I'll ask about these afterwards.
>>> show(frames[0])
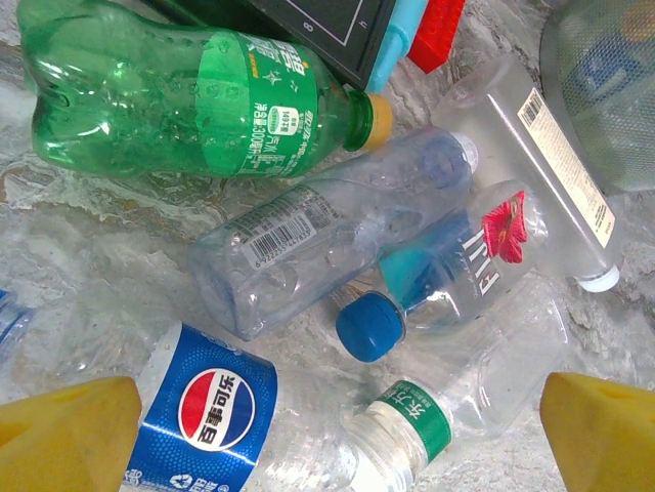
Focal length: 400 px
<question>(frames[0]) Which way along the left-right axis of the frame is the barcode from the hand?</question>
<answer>Right.</answer>
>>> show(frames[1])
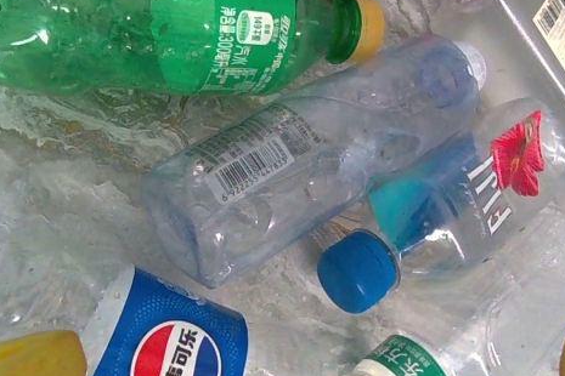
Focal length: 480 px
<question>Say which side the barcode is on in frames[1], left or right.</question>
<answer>Right.</answer>
